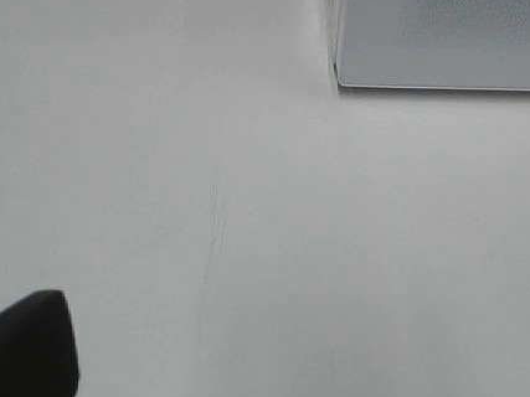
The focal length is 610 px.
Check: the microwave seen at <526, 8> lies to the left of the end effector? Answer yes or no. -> no
